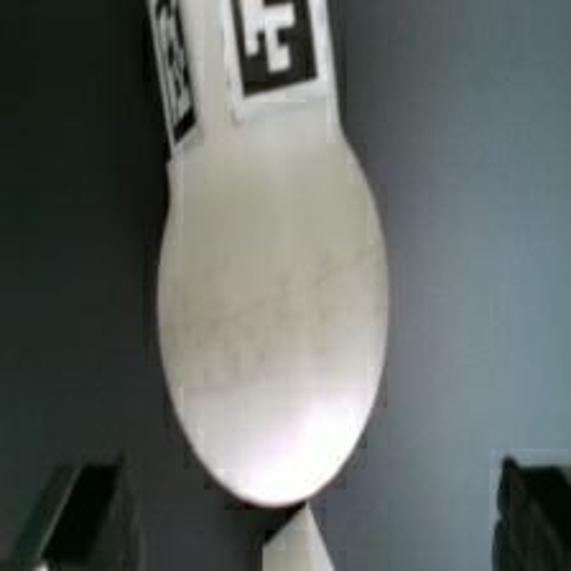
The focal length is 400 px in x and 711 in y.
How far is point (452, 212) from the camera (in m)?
0.139
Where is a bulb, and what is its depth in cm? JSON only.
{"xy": [274, 289], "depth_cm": 8.0}
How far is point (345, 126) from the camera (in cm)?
13.3
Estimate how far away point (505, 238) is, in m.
0.141
